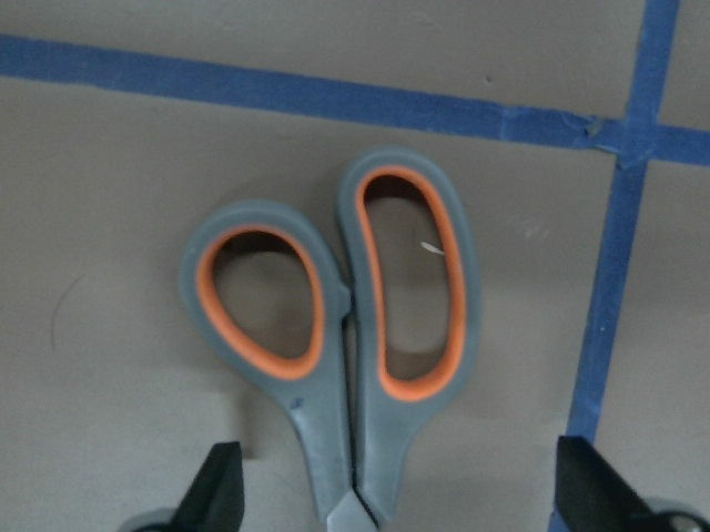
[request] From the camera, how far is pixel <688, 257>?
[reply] 155 millimetres
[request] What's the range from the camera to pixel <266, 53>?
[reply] 134 millimetres
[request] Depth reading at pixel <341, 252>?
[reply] 145 millimetres
